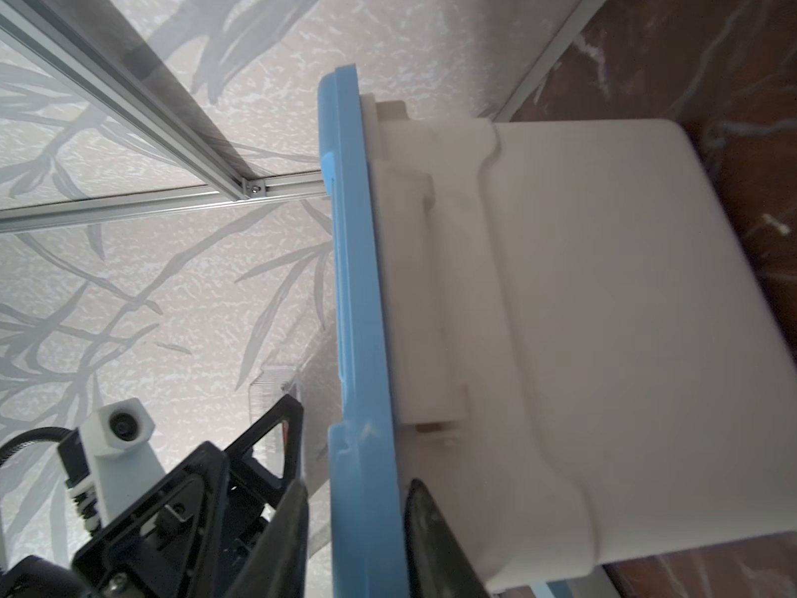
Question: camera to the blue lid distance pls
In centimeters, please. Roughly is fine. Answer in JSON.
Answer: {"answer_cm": 7}

